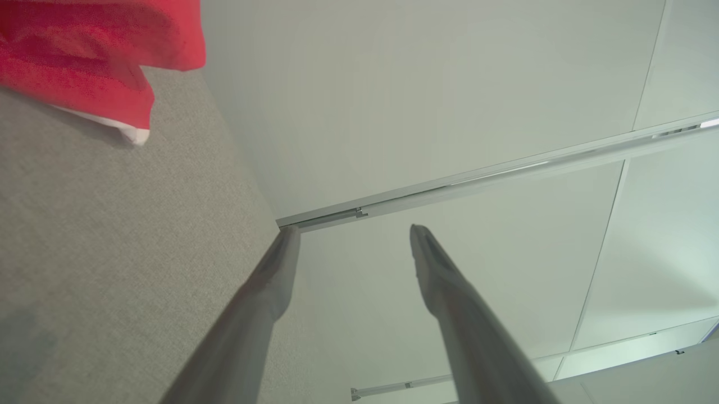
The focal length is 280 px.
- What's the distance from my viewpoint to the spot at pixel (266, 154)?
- I'd say 66 cm.
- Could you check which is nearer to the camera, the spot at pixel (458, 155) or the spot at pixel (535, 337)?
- The spot at pixel (458, 155), I think.
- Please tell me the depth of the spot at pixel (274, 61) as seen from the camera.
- About 55 cm.
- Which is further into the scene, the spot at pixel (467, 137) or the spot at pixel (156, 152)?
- It would be the spot at pixel (467, 137).
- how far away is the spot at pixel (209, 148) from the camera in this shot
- Depth: 29 cm.
